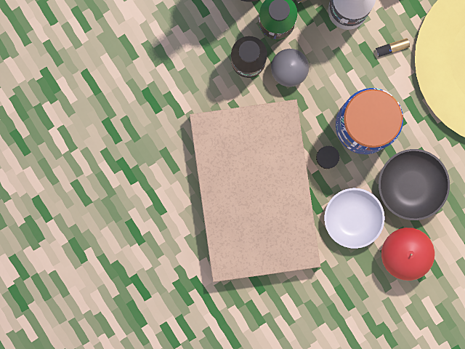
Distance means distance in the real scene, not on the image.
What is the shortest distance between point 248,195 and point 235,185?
0.024 m

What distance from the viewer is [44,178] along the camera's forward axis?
2.290m

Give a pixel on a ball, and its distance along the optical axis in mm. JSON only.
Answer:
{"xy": [290, 67], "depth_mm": 2238}

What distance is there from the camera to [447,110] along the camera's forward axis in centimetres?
227.8

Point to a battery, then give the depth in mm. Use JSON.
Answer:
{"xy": [392, 47], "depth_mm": 2282}

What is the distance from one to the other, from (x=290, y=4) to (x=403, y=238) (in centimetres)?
37.6

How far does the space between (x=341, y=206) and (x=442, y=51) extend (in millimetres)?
279

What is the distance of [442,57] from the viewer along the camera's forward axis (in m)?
2.287

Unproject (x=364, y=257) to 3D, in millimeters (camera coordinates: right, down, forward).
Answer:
(198, 125, 2285)

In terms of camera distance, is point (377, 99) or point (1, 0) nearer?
point (377, 99)

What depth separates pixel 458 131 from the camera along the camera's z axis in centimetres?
227.4

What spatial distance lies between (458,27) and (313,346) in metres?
0.525

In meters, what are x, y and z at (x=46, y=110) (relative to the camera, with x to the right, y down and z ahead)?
(-0.281, -0.097, 2.294)

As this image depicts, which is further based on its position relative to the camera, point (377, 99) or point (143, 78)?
point (143, 78)

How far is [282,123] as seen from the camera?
2.256 meters

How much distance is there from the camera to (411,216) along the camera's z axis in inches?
89.25

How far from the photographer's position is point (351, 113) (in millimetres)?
2148

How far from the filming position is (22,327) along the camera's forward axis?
2.282m
